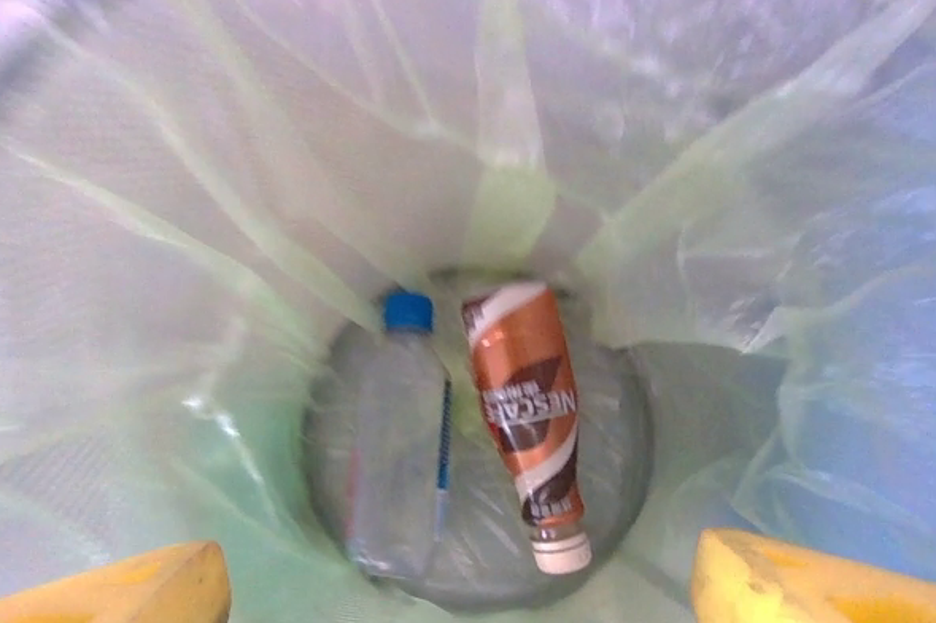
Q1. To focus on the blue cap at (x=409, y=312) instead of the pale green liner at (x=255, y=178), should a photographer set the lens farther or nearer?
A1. Farther.

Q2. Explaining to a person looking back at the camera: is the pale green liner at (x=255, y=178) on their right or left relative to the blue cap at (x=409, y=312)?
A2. Right.

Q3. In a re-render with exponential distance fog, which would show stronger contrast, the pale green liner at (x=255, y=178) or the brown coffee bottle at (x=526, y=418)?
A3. The pale green liner.

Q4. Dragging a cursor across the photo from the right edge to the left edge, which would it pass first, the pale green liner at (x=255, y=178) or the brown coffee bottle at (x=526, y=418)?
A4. The brown coffee bottle.

